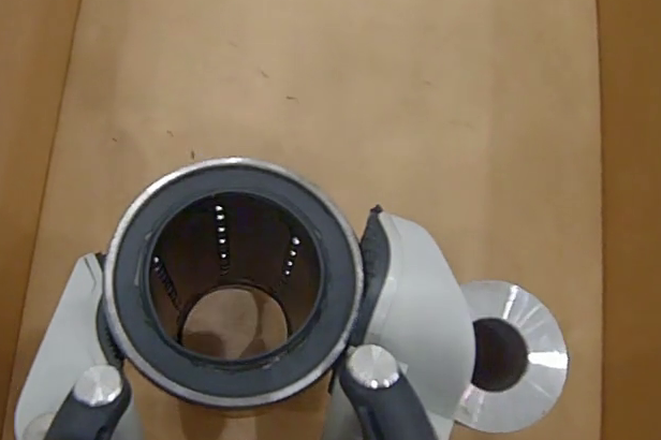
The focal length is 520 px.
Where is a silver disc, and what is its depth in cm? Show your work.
Pixel: (516, 383)
Edges: (509, 432), (517, 286)
Size in pixels = √((517 - 509)² + (432 - 286)²) = 146 px
Real size ≈ 3.6 cm
Distance from the camera = focal length × real size / size in pixels = 520 × 3.6 / 146 = 12.8 cm
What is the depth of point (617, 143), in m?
0.183
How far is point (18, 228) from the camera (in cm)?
16.2
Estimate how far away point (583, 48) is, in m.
0.196
